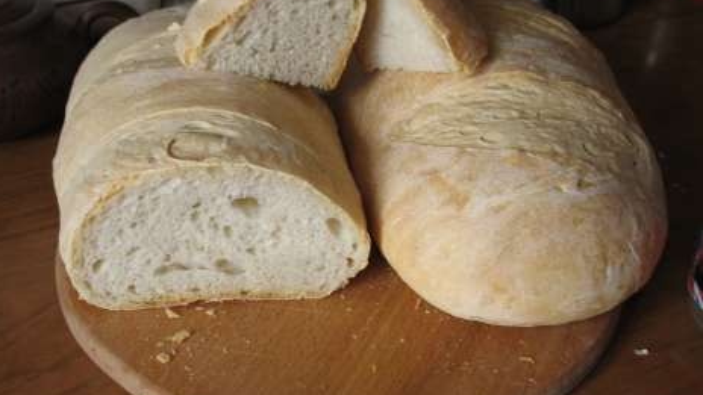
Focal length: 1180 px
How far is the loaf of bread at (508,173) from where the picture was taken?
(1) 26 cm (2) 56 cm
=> 2
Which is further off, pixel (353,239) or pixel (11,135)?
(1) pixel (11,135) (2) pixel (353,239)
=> 1
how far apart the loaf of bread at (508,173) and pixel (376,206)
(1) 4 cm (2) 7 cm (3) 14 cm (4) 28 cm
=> 2
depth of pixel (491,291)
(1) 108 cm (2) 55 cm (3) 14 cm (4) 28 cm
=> 2
